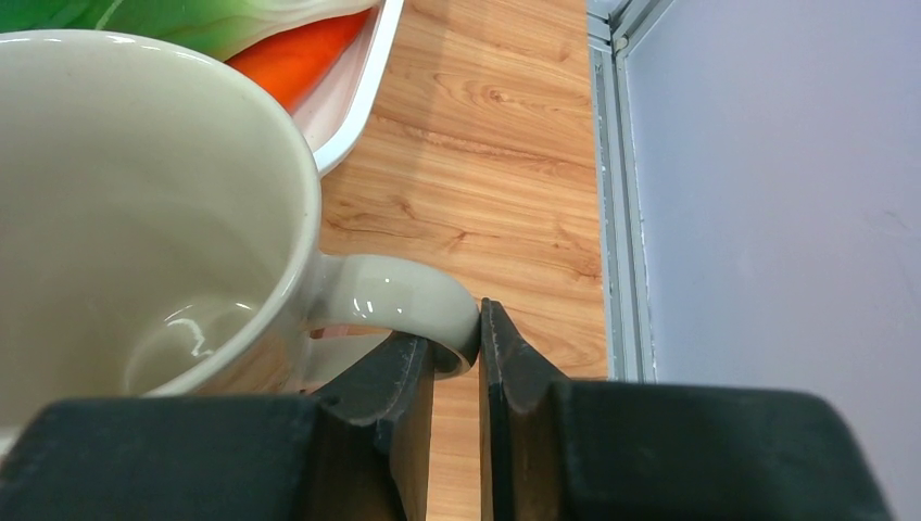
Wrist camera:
Q: Tell me how far the end effector's fingertips are from the pale handle. Report lengths in mm. Leave out the unit.
A: 42
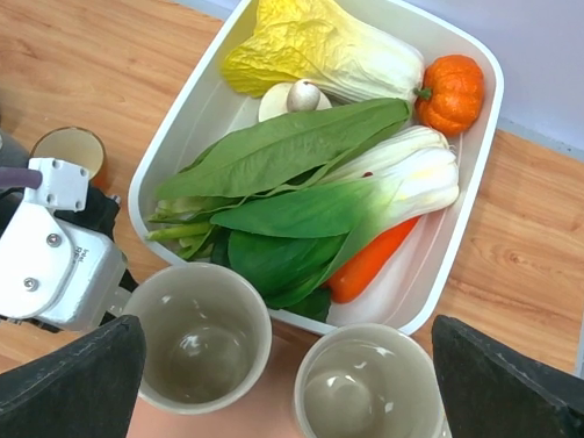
Q: Tell me how far the end effector's fingertips are from the small pumpkin. Report lengths in mm. Leave out the unit.
A: 421
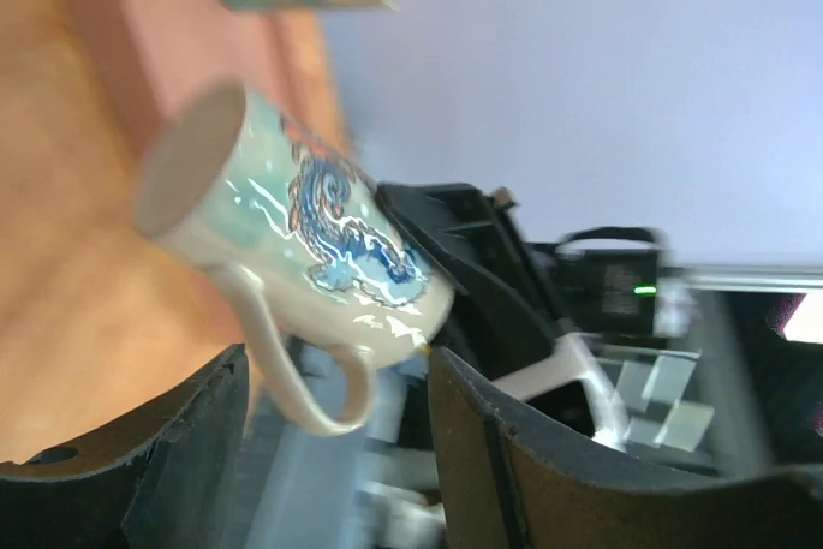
Q: Tell me how far the end effector's fingertips are from the mug at [252, 198]. Report lengths in mm. Leave out the unit.
A: 69
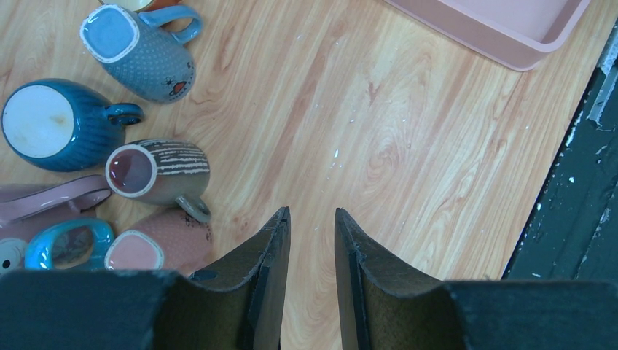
Q: Tell me how far the end effector's fingertips are from the mug at [63, 123]. Report lengths in mm. Leave out the unit.
A: 253
